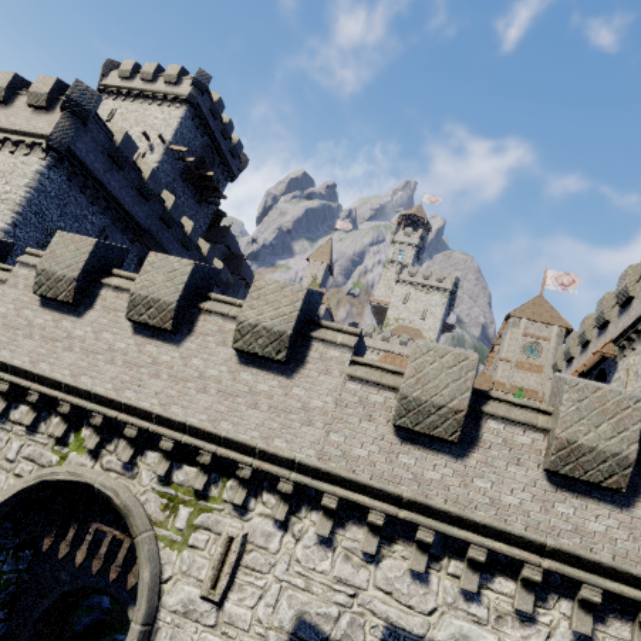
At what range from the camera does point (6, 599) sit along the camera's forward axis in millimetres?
11785

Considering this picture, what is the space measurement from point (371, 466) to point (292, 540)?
7.63 feet

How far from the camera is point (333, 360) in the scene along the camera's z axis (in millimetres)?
10195

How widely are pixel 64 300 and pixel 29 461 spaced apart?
4.11m

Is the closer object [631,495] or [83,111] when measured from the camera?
[631,495]

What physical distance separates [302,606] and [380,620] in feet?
5.18

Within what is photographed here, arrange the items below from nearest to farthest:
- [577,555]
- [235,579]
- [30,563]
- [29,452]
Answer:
[577,555]
[235,579]
[29,452]
[30,563]

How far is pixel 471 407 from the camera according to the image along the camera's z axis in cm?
915

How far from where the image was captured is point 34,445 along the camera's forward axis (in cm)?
1126

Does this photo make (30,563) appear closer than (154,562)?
No

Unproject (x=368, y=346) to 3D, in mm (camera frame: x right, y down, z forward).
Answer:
(8084, 4603, 75520)

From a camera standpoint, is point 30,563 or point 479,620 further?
point 30,563

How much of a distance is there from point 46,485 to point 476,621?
998cm

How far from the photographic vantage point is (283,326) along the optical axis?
10.2 metres

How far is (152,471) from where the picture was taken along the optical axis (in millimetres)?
10202

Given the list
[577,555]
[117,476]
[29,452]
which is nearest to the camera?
[577,555]

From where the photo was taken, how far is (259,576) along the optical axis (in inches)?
356

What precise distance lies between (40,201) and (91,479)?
1979cm

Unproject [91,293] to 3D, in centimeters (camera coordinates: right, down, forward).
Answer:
(-604, -65, 1224)

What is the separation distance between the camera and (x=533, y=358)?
49551 millimetres

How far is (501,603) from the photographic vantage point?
809 centimetres

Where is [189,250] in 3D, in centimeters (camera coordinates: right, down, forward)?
(-1029, -529, 3672)

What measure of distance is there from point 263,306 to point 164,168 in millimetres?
35671
